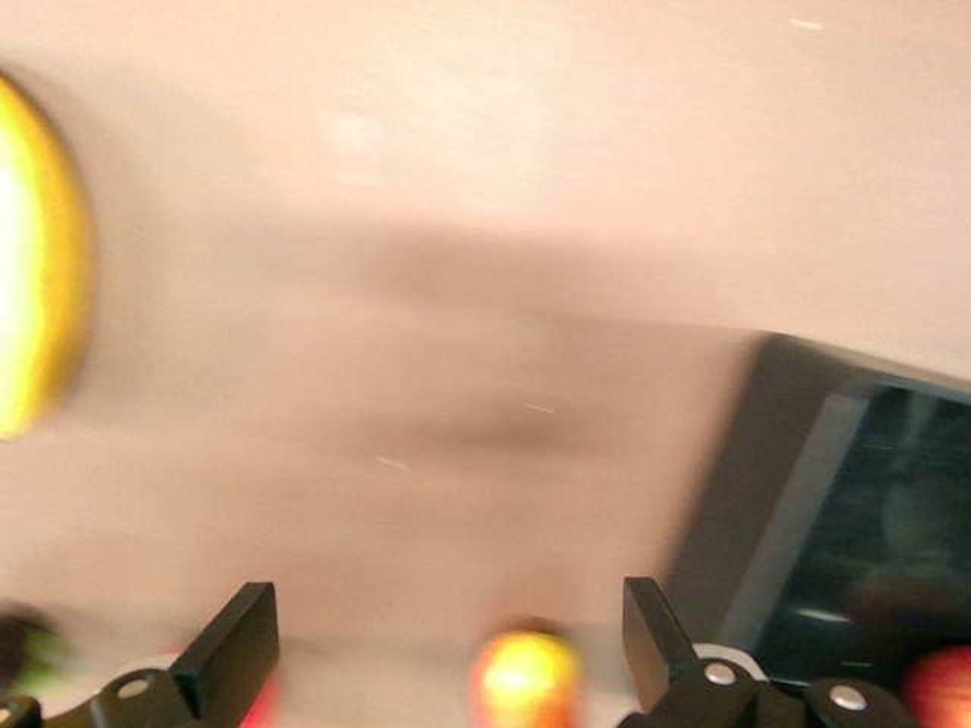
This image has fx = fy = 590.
To reach the banana at (32, 266), the box at (865, 514) would have to move horizontally in the image, toward the left.
The answer for where the banana at (32, 266) is vertically in the image relative to the box at (865, 514) is up.
